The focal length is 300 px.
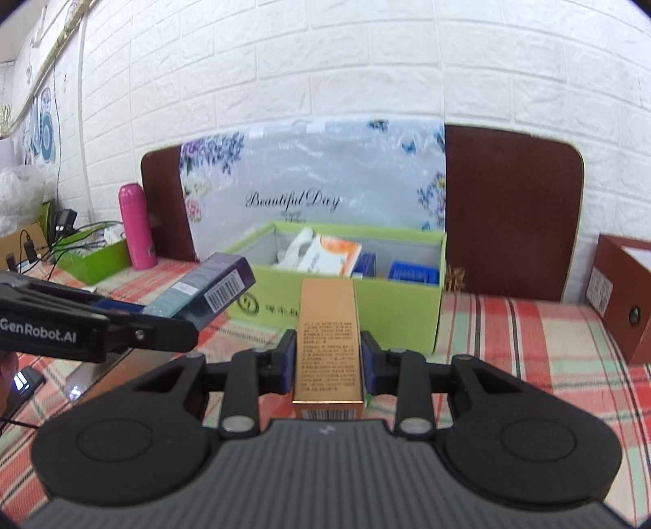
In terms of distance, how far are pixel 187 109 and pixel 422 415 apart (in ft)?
2.122

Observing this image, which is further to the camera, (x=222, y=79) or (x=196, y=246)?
(x=196, y=246)

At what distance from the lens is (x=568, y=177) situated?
0.307 m

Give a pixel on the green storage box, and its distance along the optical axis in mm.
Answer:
[403, 313], 296 mm

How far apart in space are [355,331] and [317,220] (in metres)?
0.355

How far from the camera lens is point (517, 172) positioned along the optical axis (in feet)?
1.107

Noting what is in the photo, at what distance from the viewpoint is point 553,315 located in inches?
12.85

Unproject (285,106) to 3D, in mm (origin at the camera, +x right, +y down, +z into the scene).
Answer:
(-67, -258, 445)

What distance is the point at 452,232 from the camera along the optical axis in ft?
1.327

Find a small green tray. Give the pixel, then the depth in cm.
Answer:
(96,261), 52.9 cm

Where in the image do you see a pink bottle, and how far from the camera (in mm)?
[137,232], 580 mm

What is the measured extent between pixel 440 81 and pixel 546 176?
198mm

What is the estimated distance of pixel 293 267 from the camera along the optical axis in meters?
0.437

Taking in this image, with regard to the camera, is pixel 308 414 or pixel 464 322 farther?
pixel 464 322

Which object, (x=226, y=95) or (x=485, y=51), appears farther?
(x=226, y=95)

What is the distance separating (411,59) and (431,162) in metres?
0.159

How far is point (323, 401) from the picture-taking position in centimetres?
10.8

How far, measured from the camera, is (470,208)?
0.382 meters

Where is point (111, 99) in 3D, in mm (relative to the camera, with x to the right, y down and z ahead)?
(-588, -453, 578)

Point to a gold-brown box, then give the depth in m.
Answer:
[328,338], 0.132 m

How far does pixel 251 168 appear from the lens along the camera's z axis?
481 mm
